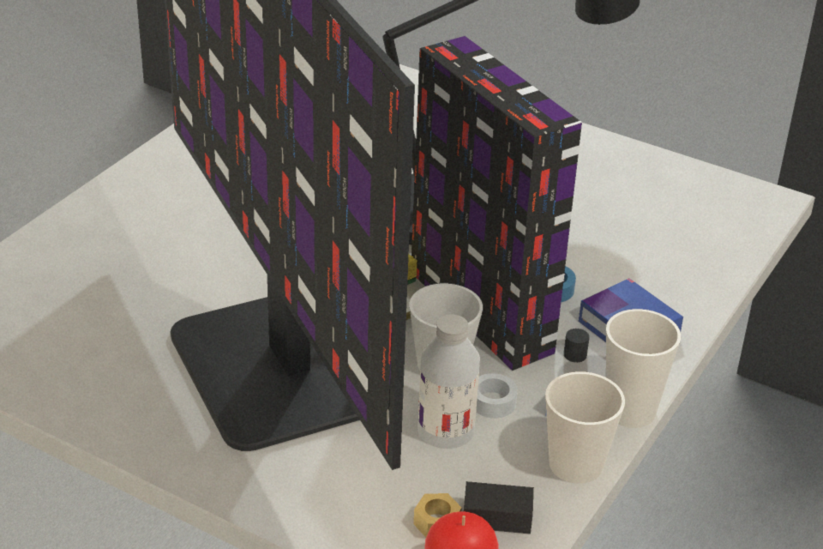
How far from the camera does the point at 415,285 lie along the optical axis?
5.514 feet

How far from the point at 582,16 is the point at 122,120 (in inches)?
85.39

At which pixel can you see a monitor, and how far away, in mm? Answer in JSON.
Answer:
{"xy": [305, 213], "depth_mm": 1313}

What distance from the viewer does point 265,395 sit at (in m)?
1.506

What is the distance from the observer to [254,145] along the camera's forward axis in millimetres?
1412

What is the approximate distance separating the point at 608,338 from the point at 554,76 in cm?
256.9

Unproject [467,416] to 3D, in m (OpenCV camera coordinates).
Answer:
(0.055, 0.140, 1.450)

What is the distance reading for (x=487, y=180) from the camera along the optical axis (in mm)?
1489

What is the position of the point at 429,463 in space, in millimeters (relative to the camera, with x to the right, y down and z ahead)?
(18, 186, 1449)

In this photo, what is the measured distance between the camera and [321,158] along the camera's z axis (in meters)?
1.237

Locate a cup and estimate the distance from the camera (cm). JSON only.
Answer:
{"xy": [579, 440], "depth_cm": 138.9}

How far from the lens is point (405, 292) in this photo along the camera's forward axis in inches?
45.25

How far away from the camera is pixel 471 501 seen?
137.1cm

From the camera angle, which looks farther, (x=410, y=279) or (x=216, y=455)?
(x=410, y=279)

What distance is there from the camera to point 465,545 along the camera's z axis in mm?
1288

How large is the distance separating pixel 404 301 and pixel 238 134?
376 mm

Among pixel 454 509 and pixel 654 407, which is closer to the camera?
pixel 454 509

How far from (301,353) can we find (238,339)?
92mm
